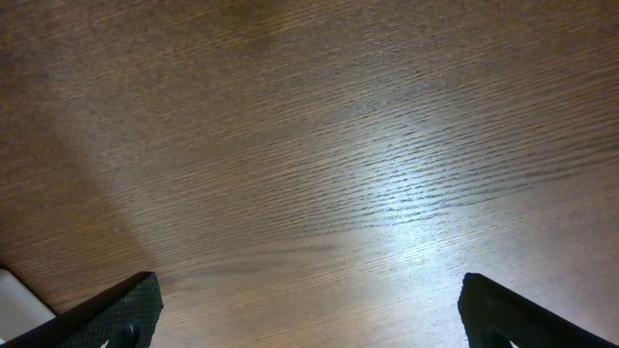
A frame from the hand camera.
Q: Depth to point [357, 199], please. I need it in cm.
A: 18.4
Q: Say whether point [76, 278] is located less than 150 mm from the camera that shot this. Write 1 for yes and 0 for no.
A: 0
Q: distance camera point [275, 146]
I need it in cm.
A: 16.2
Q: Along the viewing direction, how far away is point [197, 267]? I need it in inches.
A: 7.8
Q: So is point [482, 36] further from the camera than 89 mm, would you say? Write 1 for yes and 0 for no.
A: 1
